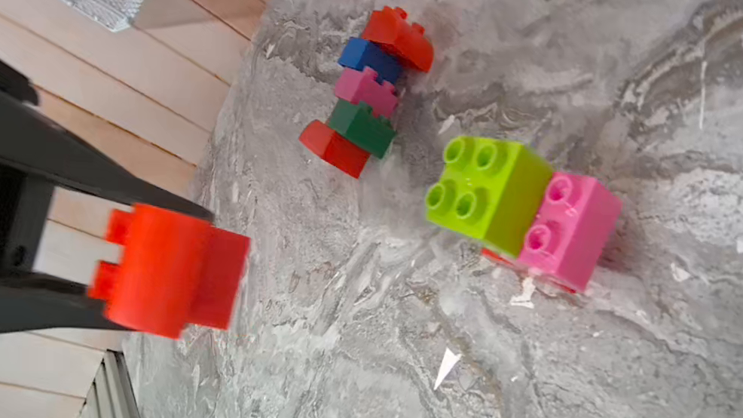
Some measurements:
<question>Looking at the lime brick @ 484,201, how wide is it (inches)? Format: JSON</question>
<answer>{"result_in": 1.4}</answer>
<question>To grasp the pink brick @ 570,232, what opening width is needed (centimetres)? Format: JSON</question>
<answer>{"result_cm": 2.5}</answer>
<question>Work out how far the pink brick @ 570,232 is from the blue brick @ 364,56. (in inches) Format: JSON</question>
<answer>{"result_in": 8.8}</answer>
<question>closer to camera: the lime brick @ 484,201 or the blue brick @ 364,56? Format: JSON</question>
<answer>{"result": "lime brick"}</answer>
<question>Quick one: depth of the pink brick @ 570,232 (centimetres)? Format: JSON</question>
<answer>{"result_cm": 16.2}</answer>
